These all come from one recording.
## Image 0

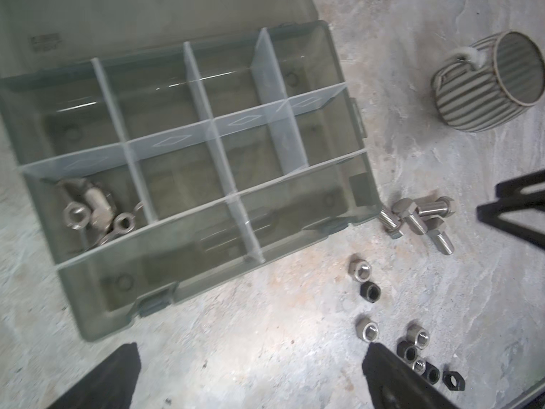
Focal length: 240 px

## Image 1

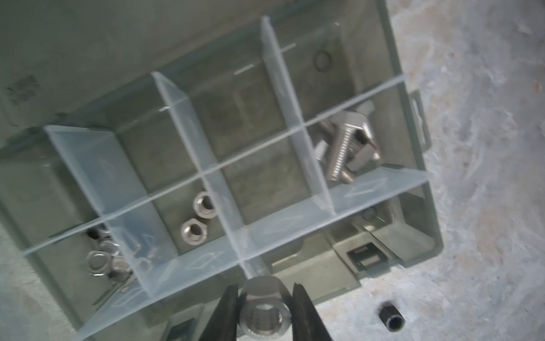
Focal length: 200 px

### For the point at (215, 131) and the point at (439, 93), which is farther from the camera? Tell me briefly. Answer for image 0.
That would be the point at (439, 93).

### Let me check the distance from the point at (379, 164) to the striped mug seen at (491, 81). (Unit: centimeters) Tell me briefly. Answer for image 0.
The distance is about 13.6 centimeters.

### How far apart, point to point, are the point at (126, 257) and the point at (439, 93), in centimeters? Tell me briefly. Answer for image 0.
roughly 42.6 centimeters

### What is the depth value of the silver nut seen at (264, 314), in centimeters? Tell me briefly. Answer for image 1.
I'd estimate 8.6 centimeters.

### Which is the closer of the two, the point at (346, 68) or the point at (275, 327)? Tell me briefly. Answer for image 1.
It's the point at (275, 327).

